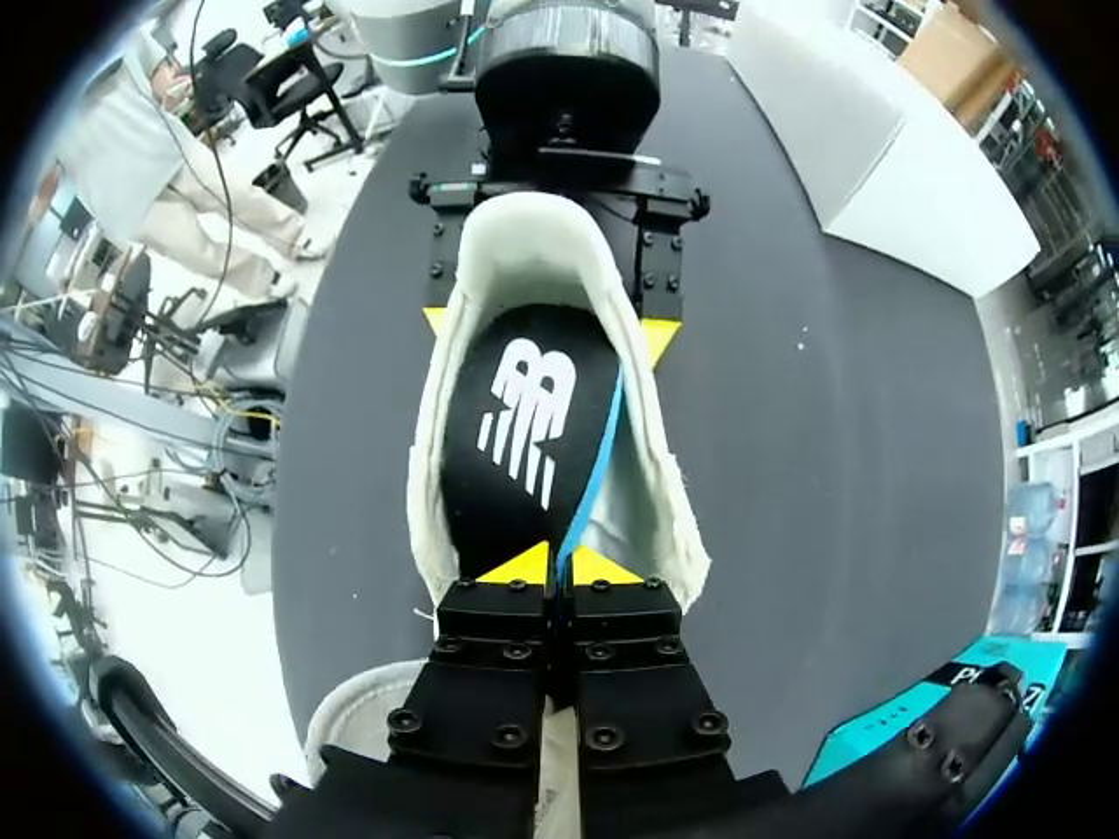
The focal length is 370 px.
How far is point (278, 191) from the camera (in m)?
1.027
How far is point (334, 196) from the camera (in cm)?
124.0
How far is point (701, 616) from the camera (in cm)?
17.2
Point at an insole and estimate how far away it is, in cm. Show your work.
Pixel: (534, 409)
Edge pixels: (445, 432), (609, 454)
Span in pixels = √((609 - 445)² + (454 - 432)²) = 165 px
Actual span ≈ 5.4 cm
Depth = focal length × actual span / span in pixels = 370 × 5.4 / 165 = 12.1 cm
